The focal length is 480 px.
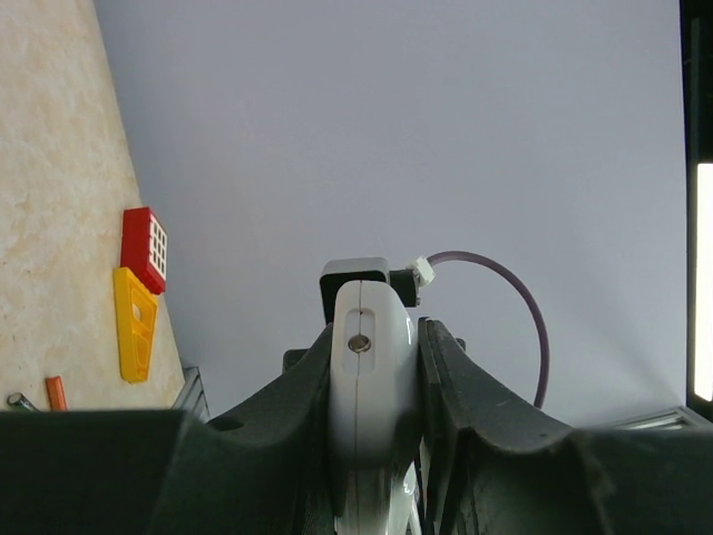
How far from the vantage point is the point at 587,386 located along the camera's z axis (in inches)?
36.14

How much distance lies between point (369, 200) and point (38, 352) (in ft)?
1.694

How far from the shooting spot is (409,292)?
30.4 centimetres

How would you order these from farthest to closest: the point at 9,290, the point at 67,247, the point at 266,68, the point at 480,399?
1. the point at 266,68
2. the point at 67,247
3. the point at 9,290
4. the point at 480,399

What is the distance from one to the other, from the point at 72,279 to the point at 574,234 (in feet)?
2.523

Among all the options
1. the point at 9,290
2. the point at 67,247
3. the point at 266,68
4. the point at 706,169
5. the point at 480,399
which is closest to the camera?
the point at 480,399

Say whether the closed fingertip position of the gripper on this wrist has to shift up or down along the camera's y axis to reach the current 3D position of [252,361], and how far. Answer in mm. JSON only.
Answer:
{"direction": "down", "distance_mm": 143}

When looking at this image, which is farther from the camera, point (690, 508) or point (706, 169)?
point (706, 169)

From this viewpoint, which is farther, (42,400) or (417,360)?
(42,400)

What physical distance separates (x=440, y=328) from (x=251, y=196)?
681 mm

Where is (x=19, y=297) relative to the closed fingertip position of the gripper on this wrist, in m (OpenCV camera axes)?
(-0.278, 0.004, 0.250)

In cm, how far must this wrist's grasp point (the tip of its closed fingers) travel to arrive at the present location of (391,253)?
67.9

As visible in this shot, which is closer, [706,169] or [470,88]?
[470,88]

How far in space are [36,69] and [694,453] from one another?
59.9 centimetres

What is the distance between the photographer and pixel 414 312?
85.1 cm

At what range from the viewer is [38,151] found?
1.519 ft

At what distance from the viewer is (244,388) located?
853 mm

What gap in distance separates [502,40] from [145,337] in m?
0.699

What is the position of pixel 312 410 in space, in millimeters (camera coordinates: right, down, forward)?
(-8, 25, 84)

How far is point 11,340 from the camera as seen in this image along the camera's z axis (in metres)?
0.382

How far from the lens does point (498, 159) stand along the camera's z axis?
2.659 feet

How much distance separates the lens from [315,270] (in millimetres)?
818

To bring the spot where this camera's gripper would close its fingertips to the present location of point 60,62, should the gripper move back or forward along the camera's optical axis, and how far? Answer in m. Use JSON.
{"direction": "forward", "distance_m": 0.388}

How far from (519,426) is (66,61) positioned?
0.644m

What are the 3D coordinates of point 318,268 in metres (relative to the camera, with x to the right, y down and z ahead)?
(-0.063, 0.001, 0.818)

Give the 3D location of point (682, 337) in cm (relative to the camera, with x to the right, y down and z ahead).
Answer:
(65.4, 14.0, 91.8)

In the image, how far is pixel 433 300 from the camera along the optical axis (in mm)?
850
